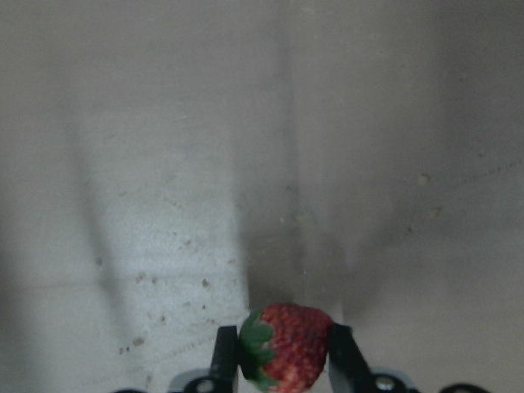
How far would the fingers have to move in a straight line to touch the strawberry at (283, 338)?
0.018 metres
